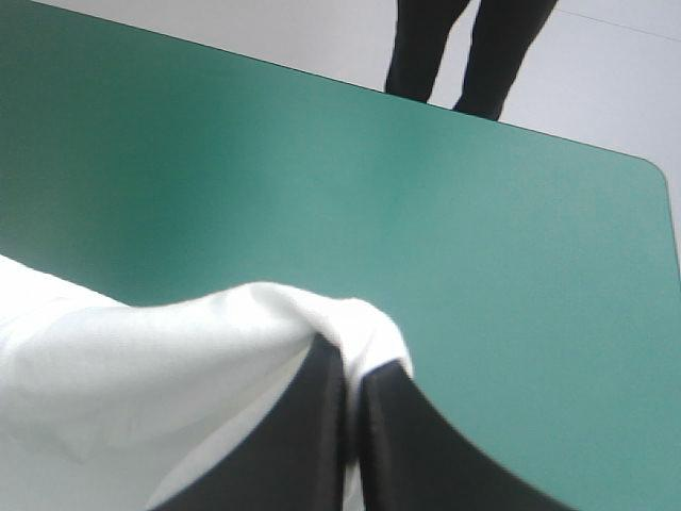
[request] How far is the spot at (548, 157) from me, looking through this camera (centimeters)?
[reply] Approx. 67.2 cm
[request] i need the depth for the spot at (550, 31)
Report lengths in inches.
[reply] Approx. 81.6 in
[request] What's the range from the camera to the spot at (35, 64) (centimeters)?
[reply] Approx. 63.0 cm
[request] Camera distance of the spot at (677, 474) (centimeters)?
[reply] Approx. 48.5 cm
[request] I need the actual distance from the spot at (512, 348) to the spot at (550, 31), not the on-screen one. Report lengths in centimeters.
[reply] Approx. 190.3 cm
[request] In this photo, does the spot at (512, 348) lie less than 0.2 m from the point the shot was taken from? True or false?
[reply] False
